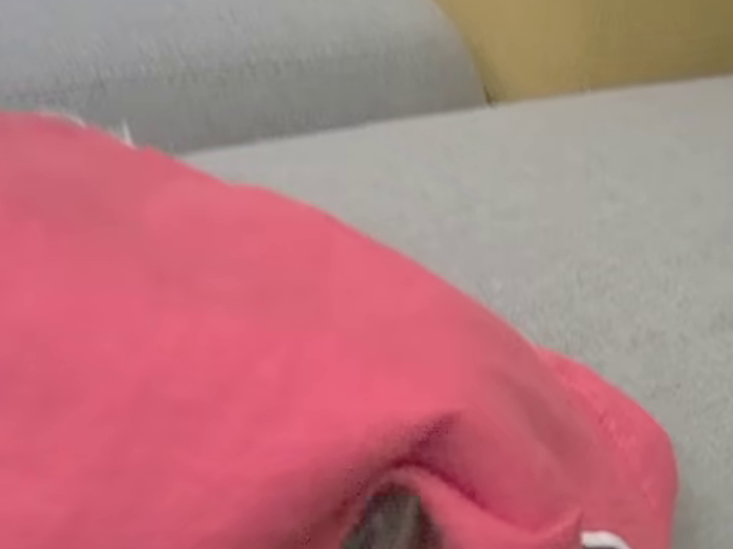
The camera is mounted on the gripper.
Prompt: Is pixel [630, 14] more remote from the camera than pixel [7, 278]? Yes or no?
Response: yes

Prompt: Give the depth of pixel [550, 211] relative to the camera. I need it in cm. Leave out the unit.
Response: 31.9

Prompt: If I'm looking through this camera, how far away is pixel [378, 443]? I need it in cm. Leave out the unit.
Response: 9.8

